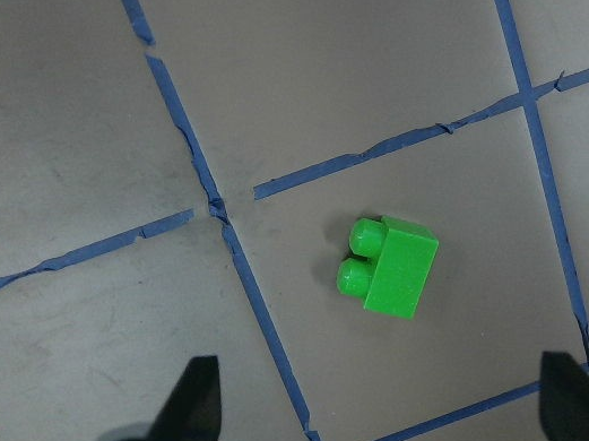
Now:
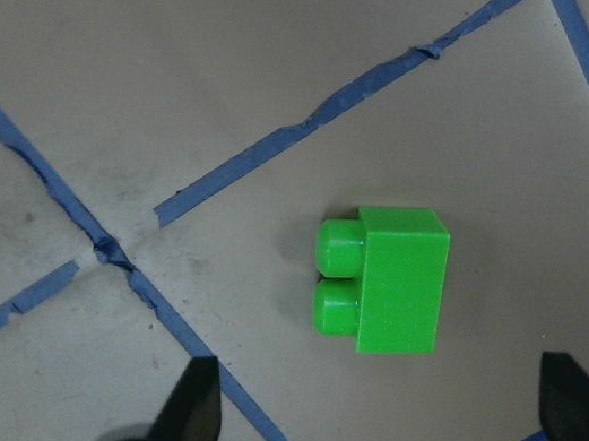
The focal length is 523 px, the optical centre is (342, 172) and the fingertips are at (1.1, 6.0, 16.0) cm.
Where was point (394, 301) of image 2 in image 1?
[395, 279]
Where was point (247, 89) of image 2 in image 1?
[332, 126]
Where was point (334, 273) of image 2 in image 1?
[361, 252]
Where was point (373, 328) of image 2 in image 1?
[378, 294]
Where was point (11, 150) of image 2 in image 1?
[178, 129]
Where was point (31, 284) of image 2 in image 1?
[159, 219]
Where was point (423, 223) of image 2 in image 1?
[423, 232]
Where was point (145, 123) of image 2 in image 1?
[265, 132]
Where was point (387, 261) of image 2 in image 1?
[396, 251]
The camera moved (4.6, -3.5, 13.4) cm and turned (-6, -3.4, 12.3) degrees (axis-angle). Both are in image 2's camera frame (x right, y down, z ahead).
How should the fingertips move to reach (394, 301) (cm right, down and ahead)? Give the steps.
Match in image 1: (395, 279)
Lens distortion: small
Without the rotation = (395, 279) rotated by (6, 3.4, -12.3) degrees = (441, 207)
Shift in y = 207 - 301 = -94 px
Pixels from centre = 207 - 172 = 35 px
Depth = (focal length × move down - pixels from centre × move ahead) / shift = (523 × (-3.5) - 35 × 13.4) / (-94) = (-1830.5 - 469) / (-94) = -2299.5 / (-94) = 24.5 cm
Right of the camera = (x - centre x) × depth / focal length = (394 - 342) × 24.5 / 523 = 2.4 cm
Down from the camera = (y - centre y) × depth / focal length = (301 - 172) × 24.5 / 523 = 6.0 cm
From the fingertips = (right, down, depth) - fingertips = (2.4, 6.0, 24.5) - (1.1, 6.0, 16.0) = (1.3, 0.0, 8.5) cm
Between the fingers? no
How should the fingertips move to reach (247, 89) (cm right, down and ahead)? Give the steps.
Match in image 1: (332, 126)
Lens distortion: small
Without the rotation = (332, 126) rotated by (6, 3.4, -12.3) degrees = (347, 70)
Shift in x = 347 - 247 = 100 px
Pixels from centre = 347 - 342 = 5 px
Depth = (focal length × move right - pixels from centre × move ahead) / shift = (523 × 4.6 - 5 × 13.4) / 100 = (2405.8 - 67) / 100 = 2338.8 / 100 = 23.4 cm
Right of the camera = (x - centre x) × depth / focal length = (247 - 342) × 23.4 / 523 = -4.3 cm
Down from the camera = (y - centre y) × depth / focal length = (89 - 172) × 23.4 / 523 = -3.7 cm
From the fingertips = (right, down, depth) - fingertips = (-4.3, -3.7, 23.4) - (1.1, 6.0, 16.0) = (-5.4, -9.7, 7.4) cm
Between the fingers? no
